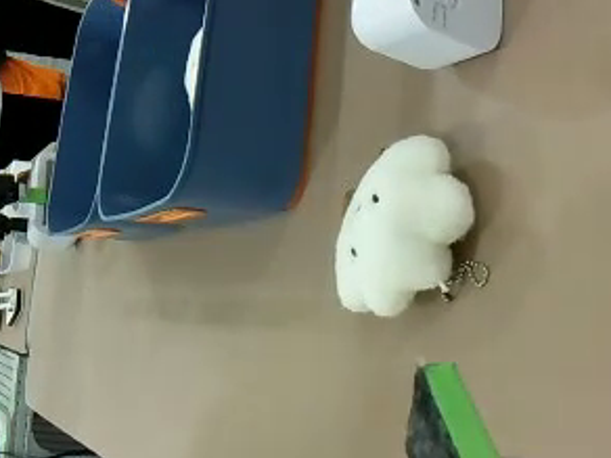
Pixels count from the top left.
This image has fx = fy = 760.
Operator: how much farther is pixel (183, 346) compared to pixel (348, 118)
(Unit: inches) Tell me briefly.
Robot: Roughly 6.5 inches.
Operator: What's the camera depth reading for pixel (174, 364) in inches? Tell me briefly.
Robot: The camera is 27.1 inches from pixel (174, 364).
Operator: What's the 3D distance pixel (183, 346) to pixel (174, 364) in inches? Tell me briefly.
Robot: About 0.9 inches.
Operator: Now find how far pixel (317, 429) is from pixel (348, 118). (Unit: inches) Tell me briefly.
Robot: approx 8.3 inches
